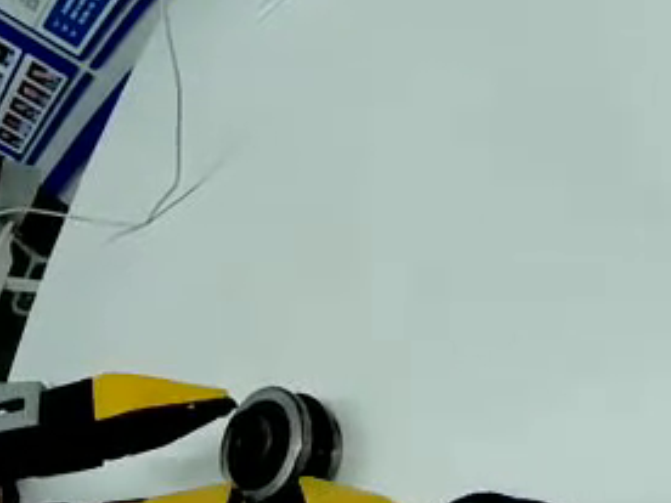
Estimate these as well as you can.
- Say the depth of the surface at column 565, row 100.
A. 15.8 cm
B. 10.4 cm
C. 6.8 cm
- A
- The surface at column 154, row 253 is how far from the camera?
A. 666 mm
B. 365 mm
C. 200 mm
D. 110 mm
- B
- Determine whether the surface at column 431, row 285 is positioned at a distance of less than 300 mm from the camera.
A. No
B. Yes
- B
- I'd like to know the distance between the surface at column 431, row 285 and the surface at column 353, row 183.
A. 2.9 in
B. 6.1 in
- A
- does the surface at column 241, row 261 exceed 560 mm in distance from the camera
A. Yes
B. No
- B
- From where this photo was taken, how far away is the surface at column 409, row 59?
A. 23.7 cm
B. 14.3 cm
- A
